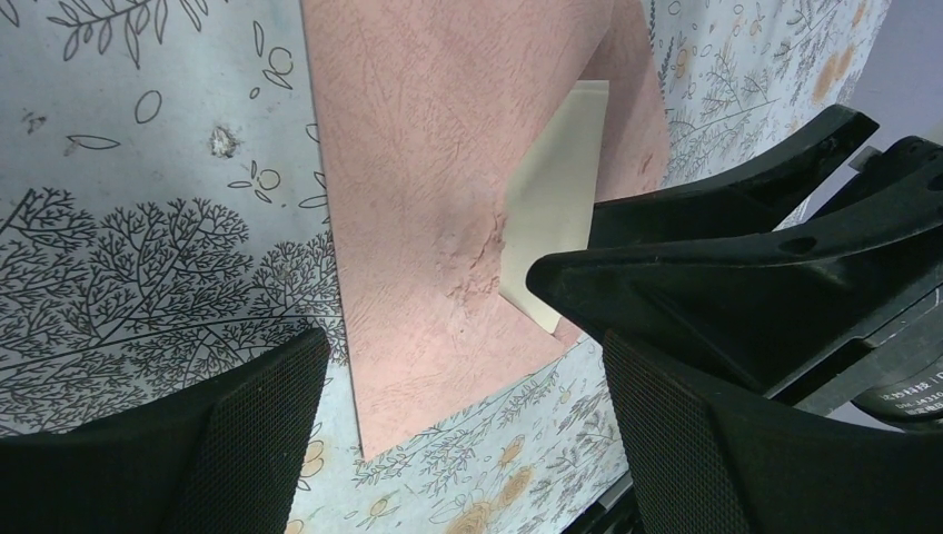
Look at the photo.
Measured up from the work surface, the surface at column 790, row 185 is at 7.4 cm.
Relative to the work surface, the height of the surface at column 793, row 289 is 9.7 cm.
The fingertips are 3.1 cm off the work surface.
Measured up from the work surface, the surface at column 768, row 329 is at 9.5 cm.
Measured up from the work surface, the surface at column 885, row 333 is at 11.9 cm.
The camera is 12.1 cm above the work surface.
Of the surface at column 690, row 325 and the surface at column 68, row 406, the surface at column 68, row 406 is lower.
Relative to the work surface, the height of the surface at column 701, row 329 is 8.0 cm.
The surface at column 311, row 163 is 0.0 cm above the work surface.
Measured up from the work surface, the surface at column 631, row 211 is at 3.1 cm.
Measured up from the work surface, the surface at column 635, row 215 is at 3.3 cm.
